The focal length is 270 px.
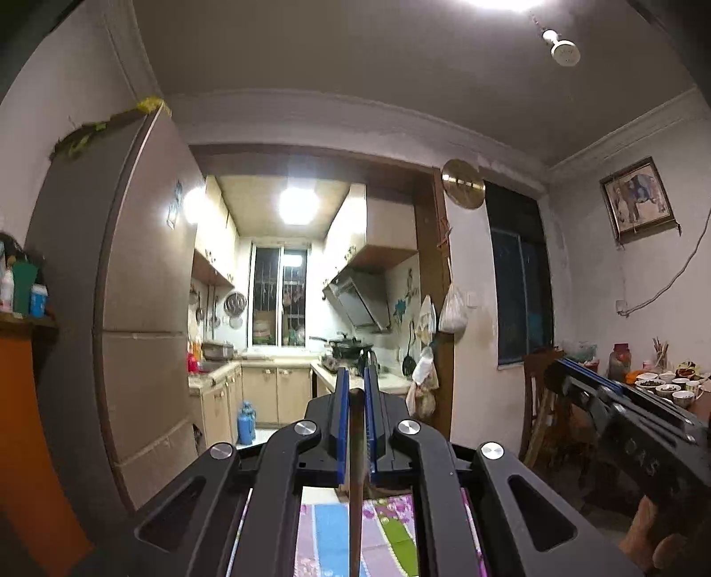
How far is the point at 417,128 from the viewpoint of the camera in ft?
4.95

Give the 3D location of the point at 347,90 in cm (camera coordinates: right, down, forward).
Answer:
(-4.4, -129.6, 130.2)

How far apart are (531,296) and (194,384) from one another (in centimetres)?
240.4

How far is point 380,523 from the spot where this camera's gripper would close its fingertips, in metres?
0.51

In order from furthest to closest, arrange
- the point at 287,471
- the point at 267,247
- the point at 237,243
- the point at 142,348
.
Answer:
the point at 267,247, the point at 237,243, the point at 142,348, the point at 287,471

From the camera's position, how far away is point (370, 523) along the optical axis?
42.2 cm

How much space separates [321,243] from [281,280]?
71.4 cm

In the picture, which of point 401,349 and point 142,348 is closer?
point 142,348

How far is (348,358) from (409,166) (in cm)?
147.2

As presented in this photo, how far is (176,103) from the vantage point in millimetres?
1130

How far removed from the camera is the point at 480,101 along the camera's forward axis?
4.163 ft

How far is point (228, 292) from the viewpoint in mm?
3148

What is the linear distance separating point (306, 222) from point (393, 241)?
1568 millimetres

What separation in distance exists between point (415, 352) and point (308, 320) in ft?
6.67

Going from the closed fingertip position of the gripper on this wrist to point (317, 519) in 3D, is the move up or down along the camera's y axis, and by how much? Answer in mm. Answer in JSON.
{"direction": "down", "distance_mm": 415}

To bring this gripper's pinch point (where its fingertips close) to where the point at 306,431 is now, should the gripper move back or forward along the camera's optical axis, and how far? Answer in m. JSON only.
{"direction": "back", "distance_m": 0.054}

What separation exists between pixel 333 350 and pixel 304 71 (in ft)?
7.41

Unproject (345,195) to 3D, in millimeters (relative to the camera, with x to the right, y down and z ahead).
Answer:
(-86, -974, 2374)

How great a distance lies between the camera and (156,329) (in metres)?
0.73

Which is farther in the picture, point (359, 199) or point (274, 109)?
point (359, 199)

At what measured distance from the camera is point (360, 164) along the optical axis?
4.768ft

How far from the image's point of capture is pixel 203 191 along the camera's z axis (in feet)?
3.43

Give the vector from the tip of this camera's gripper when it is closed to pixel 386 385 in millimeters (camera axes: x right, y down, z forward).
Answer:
(207, 495, 1561)

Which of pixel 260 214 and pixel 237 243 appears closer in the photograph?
pixel 260 214

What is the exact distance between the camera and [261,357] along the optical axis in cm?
295.9

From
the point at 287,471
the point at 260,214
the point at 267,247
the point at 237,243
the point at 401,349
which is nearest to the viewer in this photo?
the point at 287,471

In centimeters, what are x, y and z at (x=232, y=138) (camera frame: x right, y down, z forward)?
(-69.1, -93.2, 123.7)
